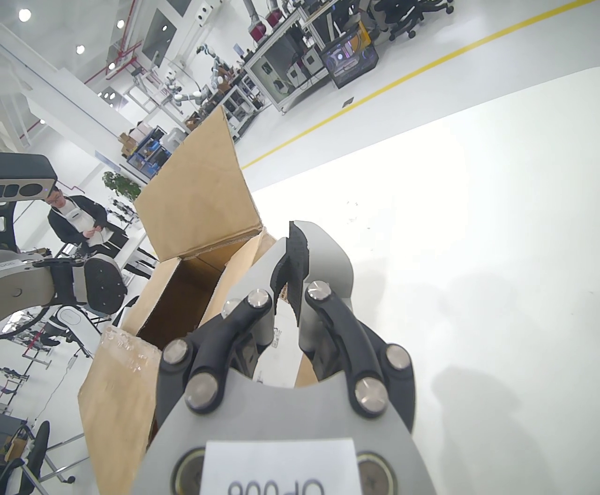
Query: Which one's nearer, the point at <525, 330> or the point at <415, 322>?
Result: point at <525, 330>
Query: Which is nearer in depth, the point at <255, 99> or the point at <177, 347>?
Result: point at <177, 347>
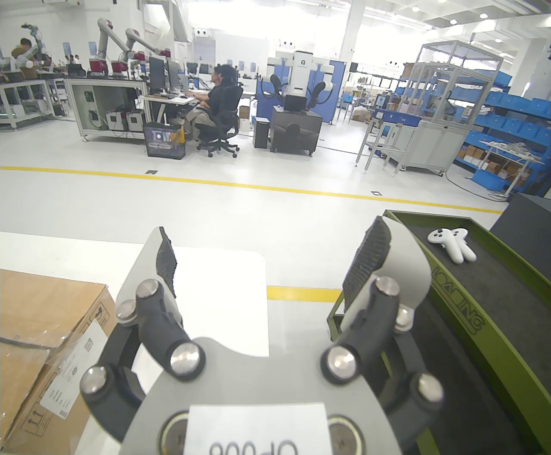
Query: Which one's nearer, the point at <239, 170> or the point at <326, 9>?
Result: point at <239, 170>
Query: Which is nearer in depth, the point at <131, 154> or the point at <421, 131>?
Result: point at <131, 154>
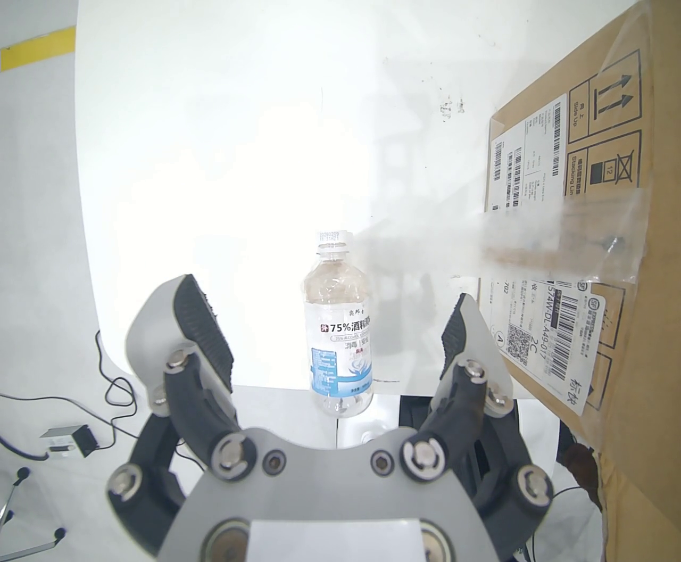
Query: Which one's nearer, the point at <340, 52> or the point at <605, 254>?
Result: point at <605, 254>
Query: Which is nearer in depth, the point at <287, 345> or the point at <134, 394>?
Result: point at <287, 345>
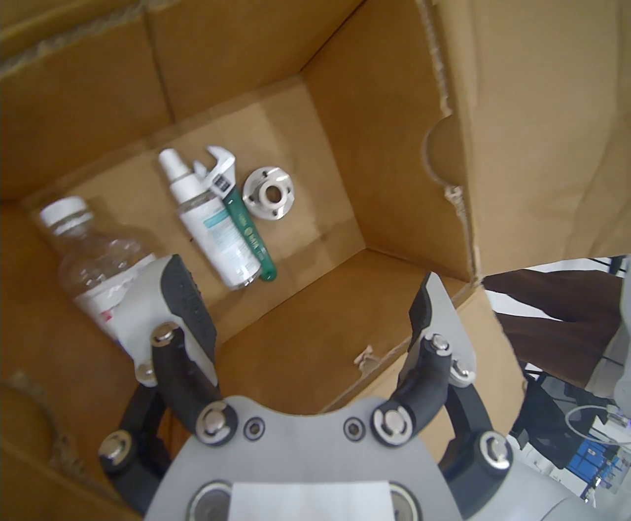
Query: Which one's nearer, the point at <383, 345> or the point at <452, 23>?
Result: point at <452, 23>
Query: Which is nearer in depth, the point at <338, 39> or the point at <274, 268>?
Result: point at <338, 39>
